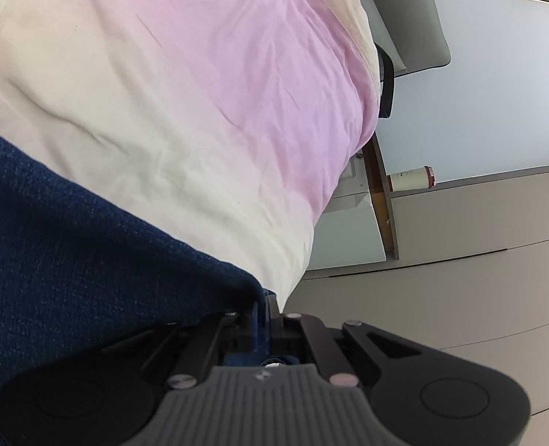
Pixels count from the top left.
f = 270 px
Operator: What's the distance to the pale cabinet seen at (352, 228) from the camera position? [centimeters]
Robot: About 98 cm from the camera.
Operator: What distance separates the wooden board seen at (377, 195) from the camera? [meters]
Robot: It's about 0.85 m away.
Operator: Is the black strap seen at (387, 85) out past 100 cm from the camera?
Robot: no
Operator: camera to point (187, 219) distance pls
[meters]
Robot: Depth: 0.19 m.
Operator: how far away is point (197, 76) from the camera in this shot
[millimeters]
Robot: 215 mm.
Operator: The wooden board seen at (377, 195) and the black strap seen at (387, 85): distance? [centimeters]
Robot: Somewhere around 35 cm.
